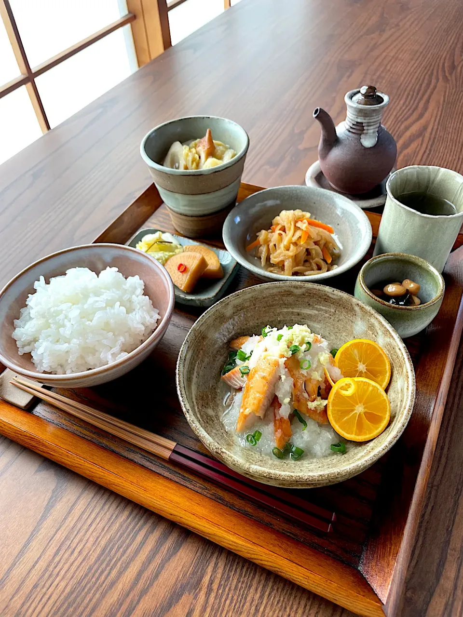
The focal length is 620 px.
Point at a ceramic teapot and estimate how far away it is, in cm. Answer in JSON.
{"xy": [356, 142], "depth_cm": 54.1}
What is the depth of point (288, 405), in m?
0.40
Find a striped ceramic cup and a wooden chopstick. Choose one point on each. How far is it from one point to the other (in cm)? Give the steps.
Striped ceramic cup: at (198, 181), depth ≈ 50.6 cm
Wooden chopstick: at (190, 460), depth ≈ 39.8 cm
Offset across the image ≈ 20.2 cm
Depth offset = 50.6 - 39.8 = 10.8 cm
Total distance = √(offset across the image² + depth offset²) = √(20.2² + 10.8²) = 22.9 cm
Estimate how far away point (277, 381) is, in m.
0.40
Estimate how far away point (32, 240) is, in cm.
56.9
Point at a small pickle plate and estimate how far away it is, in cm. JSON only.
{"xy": [204, 284], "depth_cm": 50.1}
